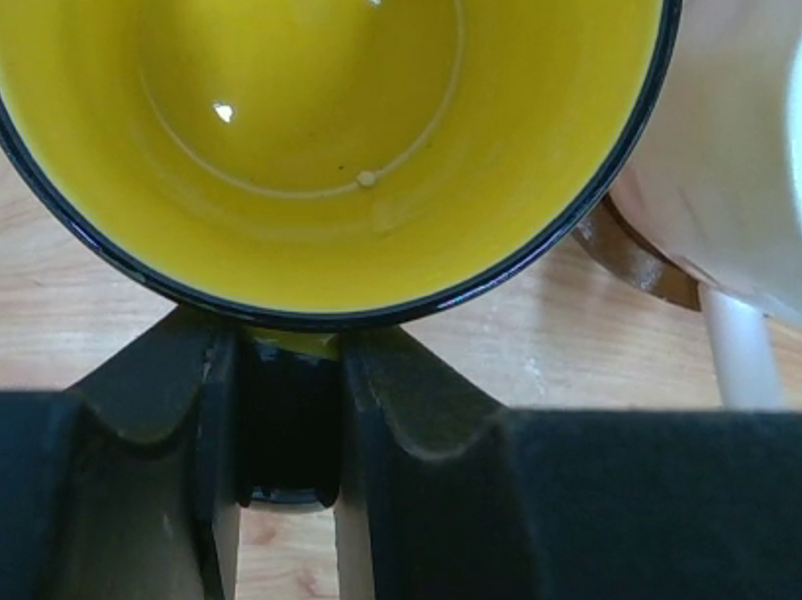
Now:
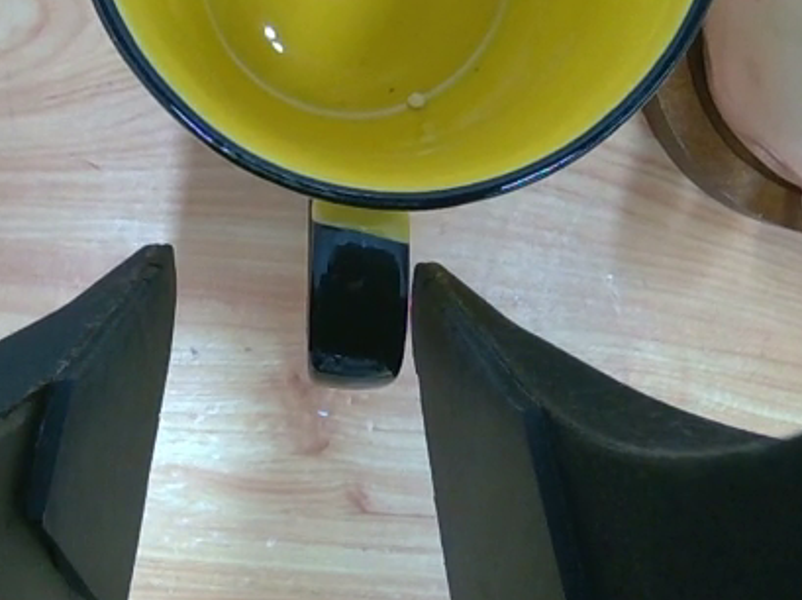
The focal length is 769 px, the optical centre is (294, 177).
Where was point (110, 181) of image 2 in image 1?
[54, 297]
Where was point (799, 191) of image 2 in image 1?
[694, 280]
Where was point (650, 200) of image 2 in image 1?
[565, 287]
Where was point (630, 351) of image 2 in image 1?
hidden
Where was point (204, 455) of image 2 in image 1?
hidden
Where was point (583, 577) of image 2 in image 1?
on the gripper
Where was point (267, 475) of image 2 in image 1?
hidden
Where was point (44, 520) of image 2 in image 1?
on the gripper
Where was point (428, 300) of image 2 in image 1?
on the gripper
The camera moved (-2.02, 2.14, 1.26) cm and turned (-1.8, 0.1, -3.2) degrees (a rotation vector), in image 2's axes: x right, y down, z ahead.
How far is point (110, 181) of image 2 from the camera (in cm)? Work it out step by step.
Match in image 1: (54, 297)
Lens distortion: small
Without the rotation = (54, 297) rotated by (1.8, -0.1, 3.2) degrees = (48, 259)
Parallax in y = 259 − 181 = 78 px
Pixels from centre = 259 − 177 = 82 px
Depth = (focal length × move down − pixels from centre × move ahead) ÷ parallax = (769 × 2.14 − 82 × 1.26) ÷ 78 = (1645.66 − 103.32) ÷ 78 = 1542.34 ÷ 78 = 19.8 cm
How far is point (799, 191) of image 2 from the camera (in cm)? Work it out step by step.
Match in image 1: (694, 280)
Lens distortion: small
Without the rotation = (694, 280) rotated by (1.8, -0.1, 3.2) degrees = (685, 277)
Parallax in x = 685 − 799 = -114 px
Pixels from centre = 685 − 294 = 391 px
Depth = (focal length × move right − pixels from centre × move ahead) ÷ parallax = (769 × (-2.02) − 391 × 1.26) ÷ (-114) = (-1553.38 − 492.66) ÷ (-114) = -2046.04 ÷ (-114) = 17.9 cm
